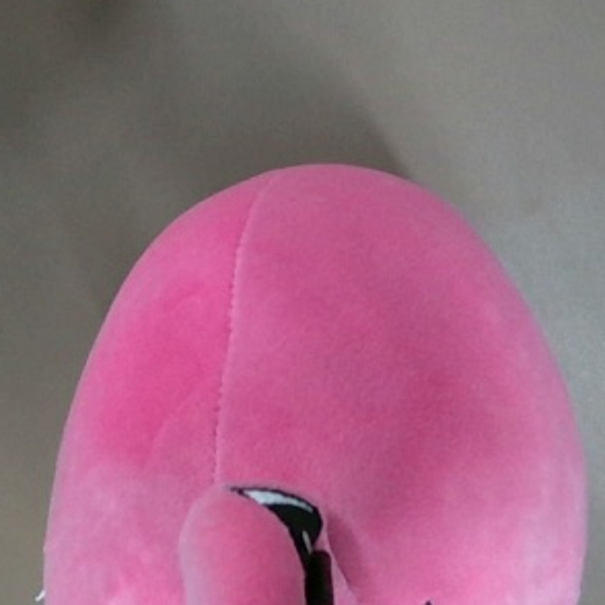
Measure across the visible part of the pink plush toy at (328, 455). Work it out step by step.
True span: about 13.4 cm
Edges: (45, 586), (548, 354)
Span in the image = sqrt((548 - 45)^2 + (586 - 354)^2) = 554 px
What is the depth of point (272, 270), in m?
0.185
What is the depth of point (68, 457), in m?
0.184
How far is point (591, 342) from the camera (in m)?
0.379
